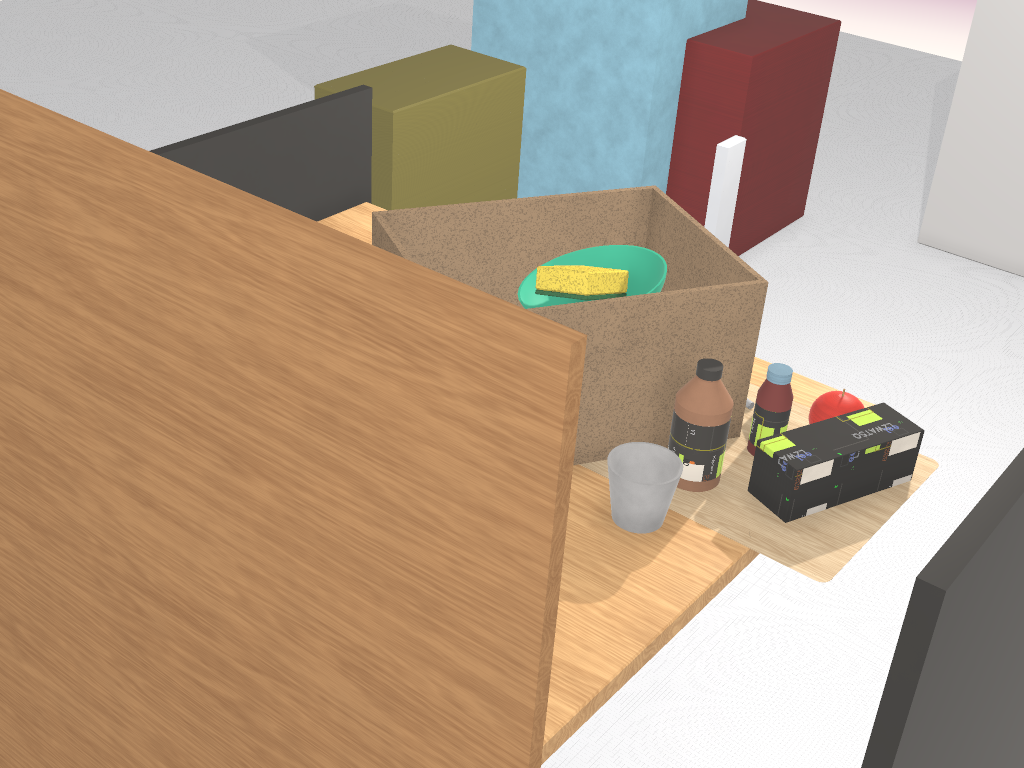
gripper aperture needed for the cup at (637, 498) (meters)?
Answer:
approx. 0.07 metres
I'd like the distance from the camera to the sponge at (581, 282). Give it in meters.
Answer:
approx. 1.58 metres
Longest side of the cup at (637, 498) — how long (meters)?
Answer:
approx. 0.10 metres
